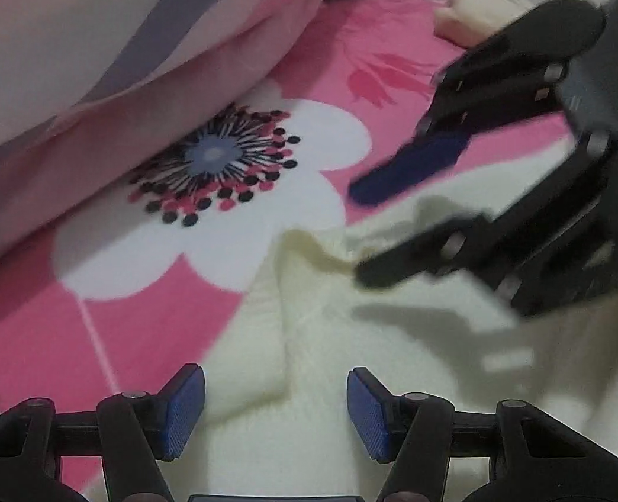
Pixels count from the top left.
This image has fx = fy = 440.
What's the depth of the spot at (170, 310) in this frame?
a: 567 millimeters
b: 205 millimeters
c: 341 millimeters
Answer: b
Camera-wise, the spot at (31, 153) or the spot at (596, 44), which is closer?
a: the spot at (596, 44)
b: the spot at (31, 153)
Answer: a
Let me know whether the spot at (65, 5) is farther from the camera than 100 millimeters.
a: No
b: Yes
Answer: b
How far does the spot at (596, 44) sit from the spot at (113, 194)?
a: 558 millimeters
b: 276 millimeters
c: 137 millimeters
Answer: b
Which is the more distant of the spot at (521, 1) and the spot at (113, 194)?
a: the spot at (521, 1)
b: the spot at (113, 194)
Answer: a
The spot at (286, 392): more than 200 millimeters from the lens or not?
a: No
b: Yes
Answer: a
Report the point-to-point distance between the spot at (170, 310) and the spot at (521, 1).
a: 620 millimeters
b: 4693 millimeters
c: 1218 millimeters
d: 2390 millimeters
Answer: a
